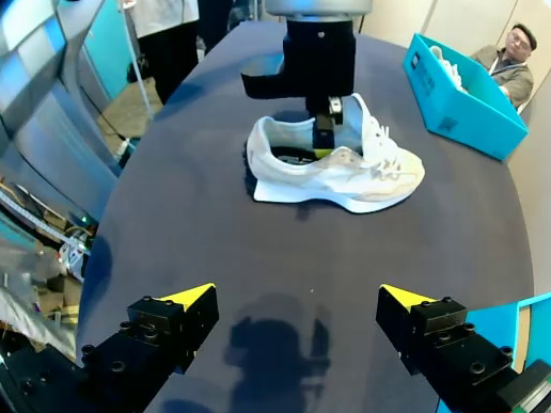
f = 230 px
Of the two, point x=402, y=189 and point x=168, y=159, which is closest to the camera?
Going with point x=402, y=189.

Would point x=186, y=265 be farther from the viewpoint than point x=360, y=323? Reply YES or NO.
YES

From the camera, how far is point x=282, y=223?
Roughly 33 cm from the viewpoint.

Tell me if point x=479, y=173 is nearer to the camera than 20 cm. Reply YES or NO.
NO

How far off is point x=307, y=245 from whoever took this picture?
Around 32 cm.

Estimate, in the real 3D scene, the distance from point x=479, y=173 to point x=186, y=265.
About 65 cm apart.

